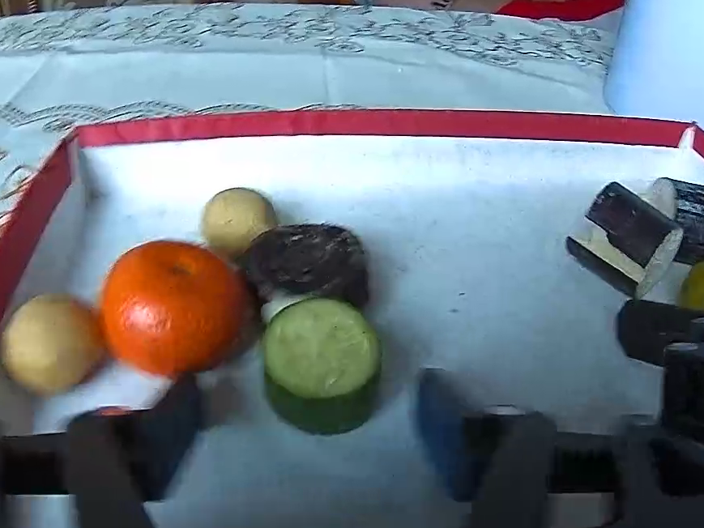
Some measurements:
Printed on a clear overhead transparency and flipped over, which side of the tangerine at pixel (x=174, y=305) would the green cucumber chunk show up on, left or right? Left.
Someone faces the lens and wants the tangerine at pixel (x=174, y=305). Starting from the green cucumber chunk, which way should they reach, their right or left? Right.
